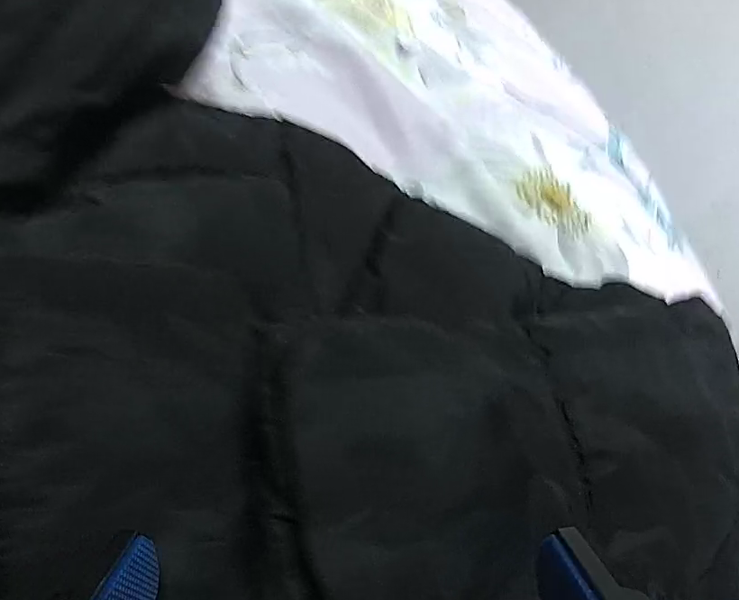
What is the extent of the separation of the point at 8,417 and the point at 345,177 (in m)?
0.17

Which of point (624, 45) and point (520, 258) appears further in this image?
point (624, 45)

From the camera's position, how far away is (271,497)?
15.5 cm

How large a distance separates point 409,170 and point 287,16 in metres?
0.15

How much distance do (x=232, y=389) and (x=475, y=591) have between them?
3.96 inches

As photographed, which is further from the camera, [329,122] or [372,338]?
[329,122]

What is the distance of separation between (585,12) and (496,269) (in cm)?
120.2

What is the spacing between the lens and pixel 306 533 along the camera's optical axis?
0.15 meters

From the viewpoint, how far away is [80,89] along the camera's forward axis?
17.2cm

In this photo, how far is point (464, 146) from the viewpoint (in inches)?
13.17

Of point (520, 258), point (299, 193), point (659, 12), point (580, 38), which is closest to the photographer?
point (299, 193)

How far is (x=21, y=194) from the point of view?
0.17 meters

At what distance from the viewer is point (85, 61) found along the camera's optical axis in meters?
0.17

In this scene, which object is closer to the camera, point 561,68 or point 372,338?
point 372,338

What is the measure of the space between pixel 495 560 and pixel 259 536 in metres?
0.08

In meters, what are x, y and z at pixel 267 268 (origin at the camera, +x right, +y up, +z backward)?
(-0.038, 0.012, -0.205)

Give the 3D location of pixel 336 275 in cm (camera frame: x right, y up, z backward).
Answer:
(-1.3, 1.0, -21.9)

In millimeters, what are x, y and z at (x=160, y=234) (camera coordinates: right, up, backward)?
(-74, 25, -189)

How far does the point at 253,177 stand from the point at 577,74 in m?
1.21

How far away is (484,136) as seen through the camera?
34.9cm

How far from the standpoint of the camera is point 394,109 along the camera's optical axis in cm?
33.0

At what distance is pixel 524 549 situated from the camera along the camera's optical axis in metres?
0.17

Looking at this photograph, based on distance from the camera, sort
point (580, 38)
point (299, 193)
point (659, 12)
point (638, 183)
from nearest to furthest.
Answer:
point (299, 193) < point (638, 183) < point (659, 12) < point (580, 38)
